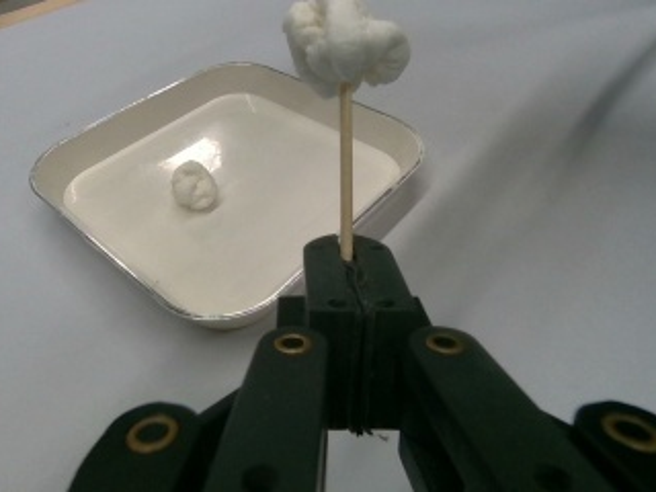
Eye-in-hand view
the point at 251,263 z distance from camera (centimeters) = 19.0
the point at 13,128 rearward offset from the point at 468,240 (centimeters) = 5.2
depth to the point at 622,191 (centimeters) = 22.9
the point at 238,419 depth (from camera) (centimeters) = 5.5
the point at 263,361 observed depth (centimeters) = 6.8
